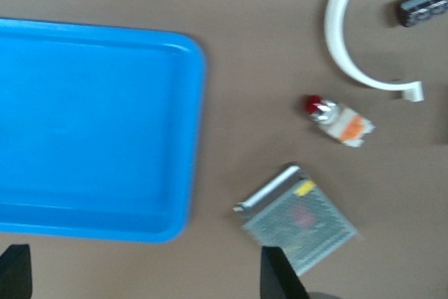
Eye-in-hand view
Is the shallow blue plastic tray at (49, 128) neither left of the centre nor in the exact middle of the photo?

no

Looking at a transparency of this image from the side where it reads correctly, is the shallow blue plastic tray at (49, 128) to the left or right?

left

